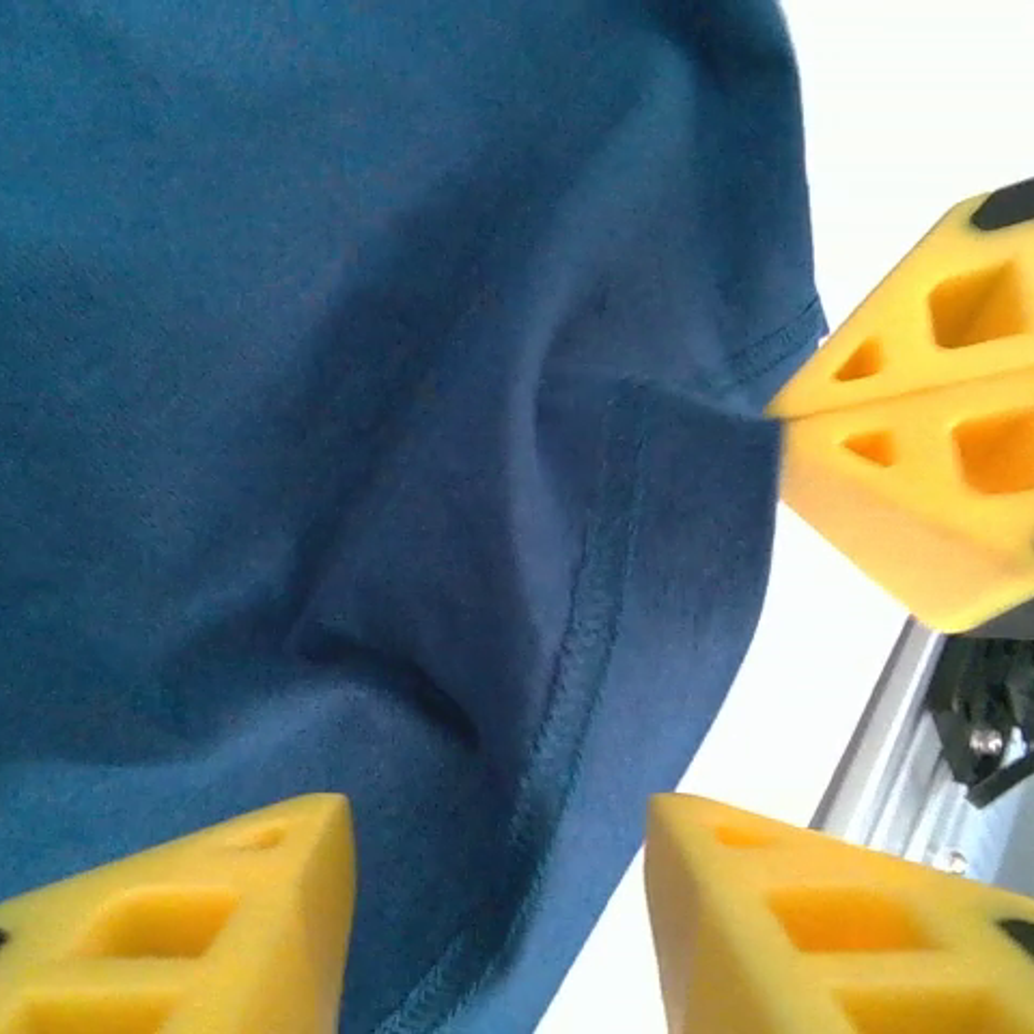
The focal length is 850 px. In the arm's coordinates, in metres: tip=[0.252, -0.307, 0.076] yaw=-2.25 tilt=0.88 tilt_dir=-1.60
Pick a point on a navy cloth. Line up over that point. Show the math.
Navy cloth: pixel (300, 367)
Where the gripper would land: (269, 760)
Gap right in the picture ≈ 0.008 m
Gap up in the picture ≈ 0.062 m
Picture right, in the arm's axes = (cos(yaw), sin(yaw)) = (cos(-2.25), sin(-2.25)) = (-0.628, -0.778)
Picture up, in the arm's axes = (-sin(yaw), cos(yaw)) = (0.778, -0.628)
Move = gap right × picture right + gap up × picture up = 0.008 × (-0.628, -0.778) + 0.062 × (0.778, -0.628) = (0.043, -0.045) m
Goal = tip + move = (0.252, -0.307) + (0.043, -0.045) = (0.295, -0.352) m
Length of the move = √(0.043² + (-0.045)²) = 0.062 m
Lined up before moving (within 0.02 m)? 0.062 ≥ 0.02, so no
